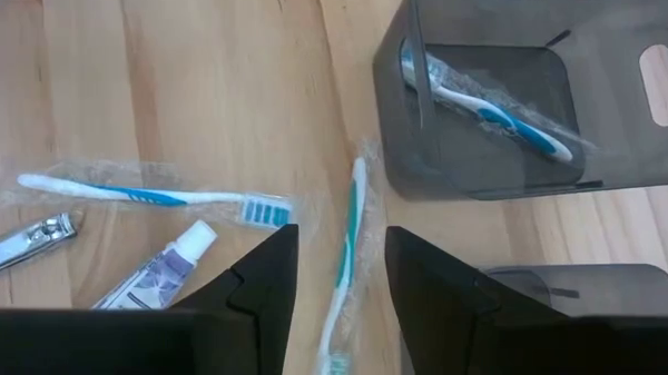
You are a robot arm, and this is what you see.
**Question:** So is the nail clipper at pixel (18, 247) left of the fingers, or right of them?
**Answer:** Left

**Question:** The nail clipper at pixel (18, 247): still ahead of the fingertips after they advance 4.4 cm in the direction they face?
**Answer:** Yes

**Question:** Am I, at my fingertips, closer than 30 cm to the teal toothbrush at pixel (350, 242)?
**Answer:** Yes

**Question:** Check the distance from my fingertips to the dark bin at pixel (485, 175).
**Answer:** Approximately 20.4 cm

**Question:** Up or down from the gripper's aim in the wrist cam: how far to the nail clipper at pixel (18, 247)?
**Answer:** Down: 5.0 cm

